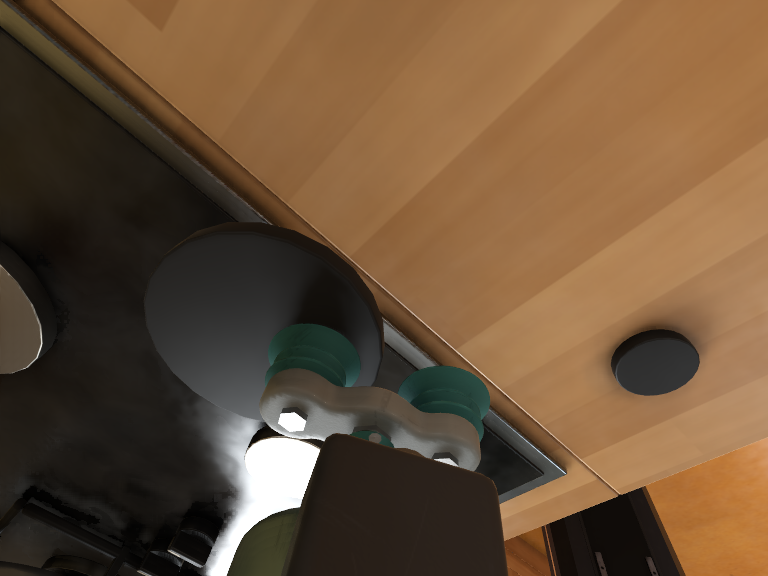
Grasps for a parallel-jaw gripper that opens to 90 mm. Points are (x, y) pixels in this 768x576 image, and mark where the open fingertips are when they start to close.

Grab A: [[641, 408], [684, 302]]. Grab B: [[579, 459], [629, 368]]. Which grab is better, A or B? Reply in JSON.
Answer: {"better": "A", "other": "finger_hits_object"}

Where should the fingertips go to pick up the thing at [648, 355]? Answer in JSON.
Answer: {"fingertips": [[594, 383], [715, 333]]}

